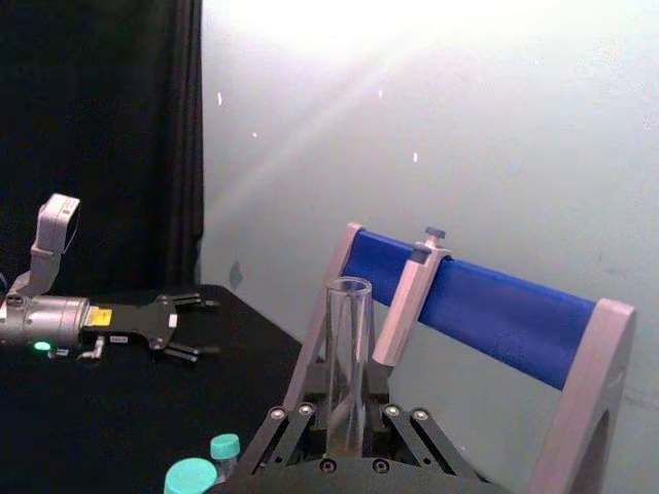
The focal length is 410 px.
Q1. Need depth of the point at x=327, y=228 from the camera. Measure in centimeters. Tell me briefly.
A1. The point at x=327, y=228 is at a depth of 69.0 centimeters.

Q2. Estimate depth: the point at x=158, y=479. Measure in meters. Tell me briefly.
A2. The point at x=158, y=479 lies at roughly 0.419 meters from the camera.

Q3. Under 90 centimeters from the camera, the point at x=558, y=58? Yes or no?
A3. yes

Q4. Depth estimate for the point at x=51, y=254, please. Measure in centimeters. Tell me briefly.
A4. The distance between the lens and the point at x=51, y=254 is 37.6 centimeters.

